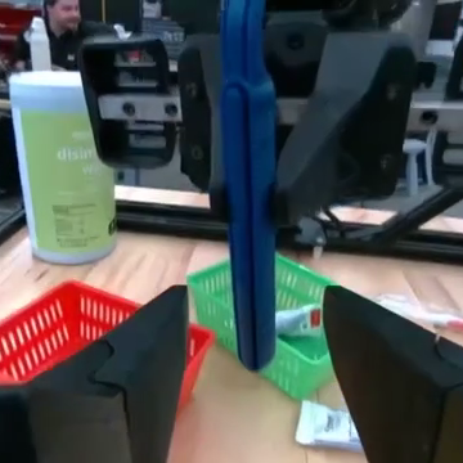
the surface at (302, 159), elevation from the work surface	24 cm.
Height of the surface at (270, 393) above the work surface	0 cm.
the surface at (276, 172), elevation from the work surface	24 cm.
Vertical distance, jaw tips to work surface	21 cm.
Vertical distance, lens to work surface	27 cm.
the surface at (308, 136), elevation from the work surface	25 cm.
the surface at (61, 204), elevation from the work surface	8 cm.
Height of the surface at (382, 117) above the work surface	25 cm.
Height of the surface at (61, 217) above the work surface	6 cm.
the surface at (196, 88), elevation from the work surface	25 cm.
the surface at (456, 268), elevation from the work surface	0 cm.
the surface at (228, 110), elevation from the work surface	25 cm.
